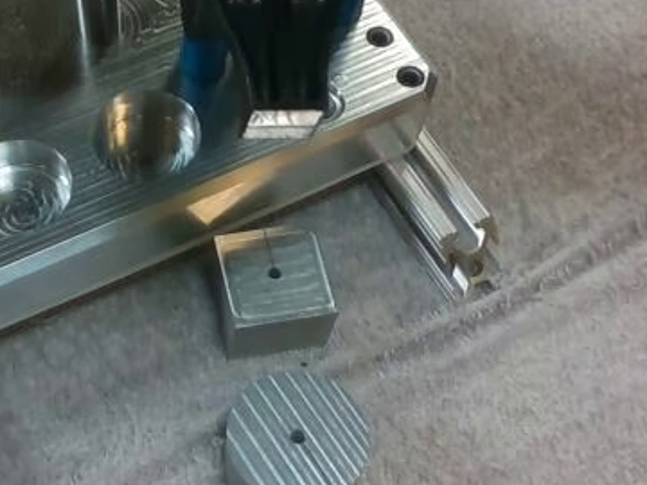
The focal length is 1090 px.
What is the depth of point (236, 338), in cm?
40.5
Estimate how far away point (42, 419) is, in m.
0.410
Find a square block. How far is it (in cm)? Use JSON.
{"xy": [275, 295], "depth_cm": 40.3}
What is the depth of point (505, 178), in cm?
46.2
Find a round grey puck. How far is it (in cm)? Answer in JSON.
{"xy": [295, 430], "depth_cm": 37.8}
